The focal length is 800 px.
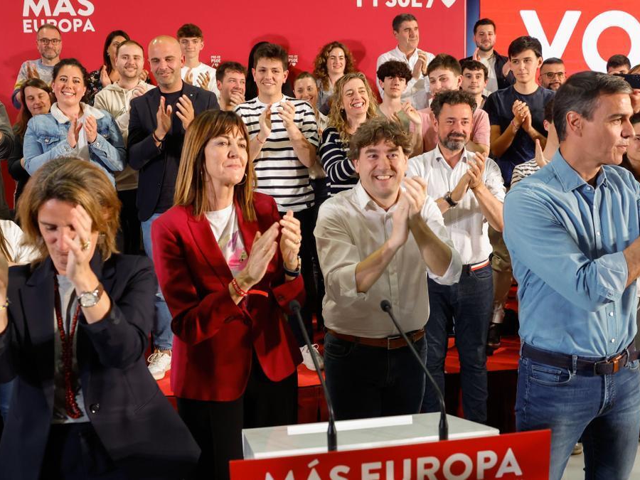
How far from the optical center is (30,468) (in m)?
1.92

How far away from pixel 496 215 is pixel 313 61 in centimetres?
377

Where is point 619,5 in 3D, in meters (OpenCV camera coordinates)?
(2.85, -2.24, 7.60)

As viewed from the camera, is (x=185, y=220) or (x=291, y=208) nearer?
(x=185, y=220)

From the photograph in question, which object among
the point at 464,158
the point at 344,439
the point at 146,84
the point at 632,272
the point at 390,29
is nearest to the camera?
the point at 344,439

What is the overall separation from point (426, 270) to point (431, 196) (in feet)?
3.03

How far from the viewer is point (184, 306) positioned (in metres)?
2.48

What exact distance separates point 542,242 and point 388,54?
14.3 ft

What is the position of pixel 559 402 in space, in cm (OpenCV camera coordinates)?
(65, 44, 217)

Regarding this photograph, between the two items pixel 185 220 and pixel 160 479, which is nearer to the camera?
pixel 160 479

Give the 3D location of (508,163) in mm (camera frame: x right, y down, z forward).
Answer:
(1216, -495, 5149)

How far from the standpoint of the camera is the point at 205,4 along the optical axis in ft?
22.2

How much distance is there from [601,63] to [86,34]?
469 centimetres

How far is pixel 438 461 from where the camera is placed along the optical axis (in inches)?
63.7

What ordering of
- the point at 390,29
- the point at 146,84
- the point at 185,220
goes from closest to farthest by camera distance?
the point at 185,220 < the point at 146,84 < the point at 390,29

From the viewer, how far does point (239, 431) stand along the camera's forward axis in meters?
2.55

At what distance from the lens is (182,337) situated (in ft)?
8.11

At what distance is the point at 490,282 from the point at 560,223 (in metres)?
1.75

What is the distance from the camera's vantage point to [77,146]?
14.3 ft

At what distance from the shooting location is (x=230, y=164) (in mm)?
2598

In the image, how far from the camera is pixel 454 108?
151 inches

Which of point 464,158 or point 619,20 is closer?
point 464,158

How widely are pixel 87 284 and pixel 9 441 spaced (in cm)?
45
